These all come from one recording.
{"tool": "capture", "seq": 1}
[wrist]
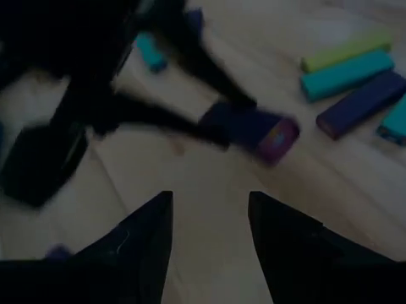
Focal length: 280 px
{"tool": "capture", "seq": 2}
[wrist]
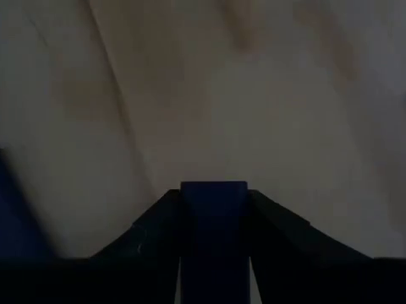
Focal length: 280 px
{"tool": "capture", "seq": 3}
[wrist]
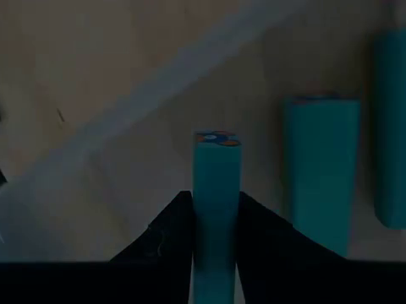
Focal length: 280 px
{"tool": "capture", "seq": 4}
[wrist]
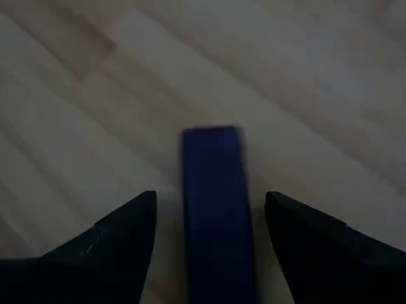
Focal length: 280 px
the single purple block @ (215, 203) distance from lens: 100 millimeters
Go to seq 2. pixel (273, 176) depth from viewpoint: 147 millimeters
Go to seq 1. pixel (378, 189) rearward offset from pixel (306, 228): 141 millimeters
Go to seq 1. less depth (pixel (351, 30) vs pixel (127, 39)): pixel (127, 39)
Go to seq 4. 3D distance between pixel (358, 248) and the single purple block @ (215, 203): 48 millimeters
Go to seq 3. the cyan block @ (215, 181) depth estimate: 85 millimeters
